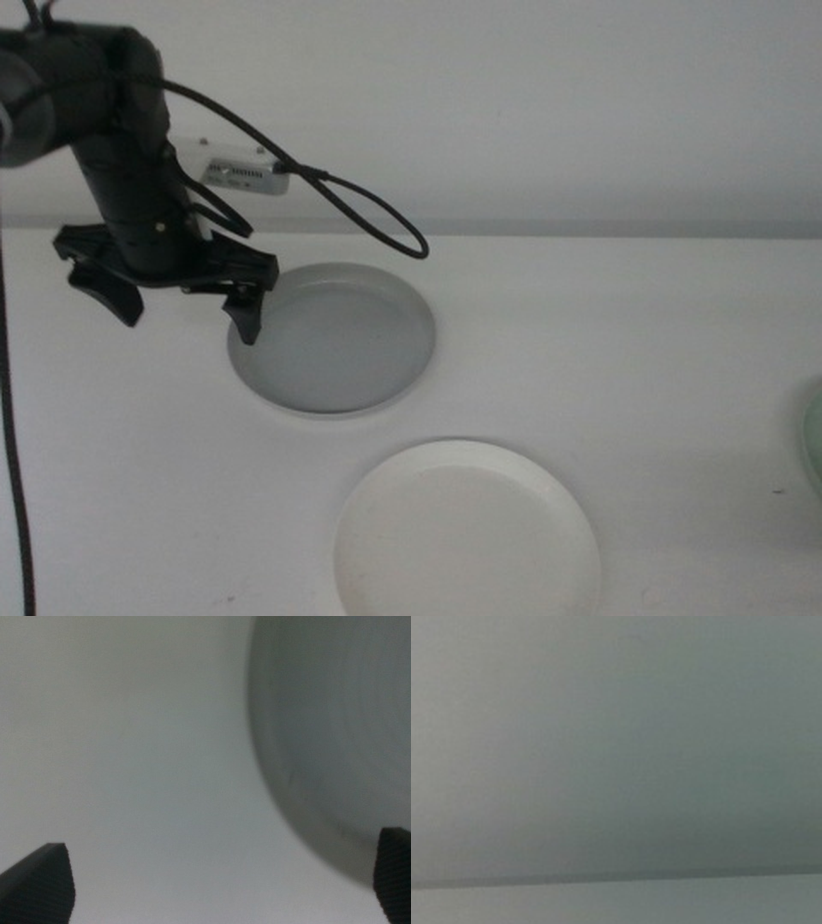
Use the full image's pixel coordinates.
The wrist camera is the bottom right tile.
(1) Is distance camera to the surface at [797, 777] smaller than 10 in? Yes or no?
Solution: No.
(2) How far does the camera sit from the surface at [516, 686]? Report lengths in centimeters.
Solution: Approximately 64.6 cm.
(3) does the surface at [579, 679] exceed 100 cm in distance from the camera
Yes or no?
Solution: No.
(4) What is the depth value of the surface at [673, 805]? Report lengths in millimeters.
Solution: Approximately 669 mm.
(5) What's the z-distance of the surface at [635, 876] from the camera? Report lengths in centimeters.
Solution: Approximately 69.5 cm.
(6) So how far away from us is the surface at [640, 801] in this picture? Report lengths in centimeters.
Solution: Approximately 67.0 cm.
